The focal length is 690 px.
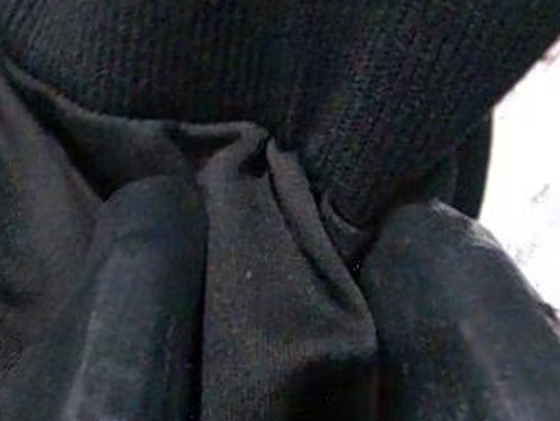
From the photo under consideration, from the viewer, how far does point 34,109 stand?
0.101 m

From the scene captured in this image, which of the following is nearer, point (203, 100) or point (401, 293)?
point (401, 293)

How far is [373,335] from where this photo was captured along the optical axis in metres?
0.081

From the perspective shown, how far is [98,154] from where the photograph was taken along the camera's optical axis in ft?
0.323

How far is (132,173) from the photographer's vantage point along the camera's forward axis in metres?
0.097

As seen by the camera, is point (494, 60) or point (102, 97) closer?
point (494, 60)

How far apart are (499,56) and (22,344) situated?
7.0 cm

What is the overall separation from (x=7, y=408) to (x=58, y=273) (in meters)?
0.032

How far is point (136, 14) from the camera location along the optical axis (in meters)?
0.090

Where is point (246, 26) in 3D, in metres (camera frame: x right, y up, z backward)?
(-0.005, 0.025, -0.091)

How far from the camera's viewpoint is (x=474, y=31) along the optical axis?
0.241ft

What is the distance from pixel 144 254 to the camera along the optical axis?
0.070 meters

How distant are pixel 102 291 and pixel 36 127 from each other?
0.043 meters

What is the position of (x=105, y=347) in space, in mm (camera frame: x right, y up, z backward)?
(-15, -12, -61)

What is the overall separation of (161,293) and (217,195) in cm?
2.4

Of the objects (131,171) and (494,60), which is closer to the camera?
(494,60)

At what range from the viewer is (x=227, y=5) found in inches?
3.53

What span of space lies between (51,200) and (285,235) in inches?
1.35

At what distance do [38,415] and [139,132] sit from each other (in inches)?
1.84

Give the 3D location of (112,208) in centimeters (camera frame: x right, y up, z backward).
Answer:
(-1.9, 0.0, -7.7)

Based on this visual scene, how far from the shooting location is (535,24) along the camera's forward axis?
0.073 m
